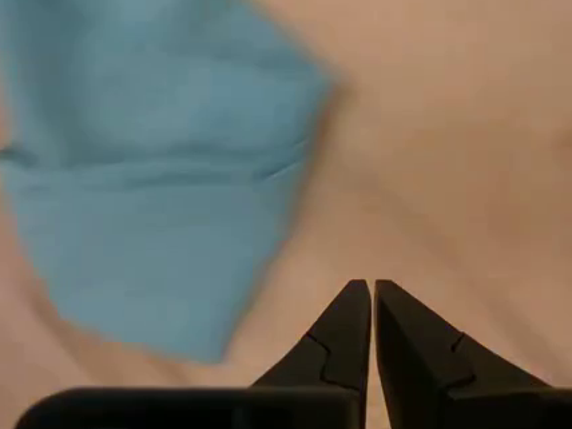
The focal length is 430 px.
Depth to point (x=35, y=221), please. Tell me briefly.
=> The range from the camera to point (x=35, y=221) is 22.4 cm.
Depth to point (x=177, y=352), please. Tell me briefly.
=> The range from the camera to point (x=177, y=352) is 20.5 cm.
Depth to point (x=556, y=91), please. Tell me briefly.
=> The range from the camera to point (x=556, y=91) is 12.5 cm.
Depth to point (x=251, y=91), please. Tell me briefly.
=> The range from the camera to point (x=251, y=91) is 15.3 cm.
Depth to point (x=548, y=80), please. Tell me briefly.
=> The range from the camera to point (x=548, y=80) is 12.6 cm.
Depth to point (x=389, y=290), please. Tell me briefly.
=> The range from the camera to point (x=389, y=290) is 9.5 cm.
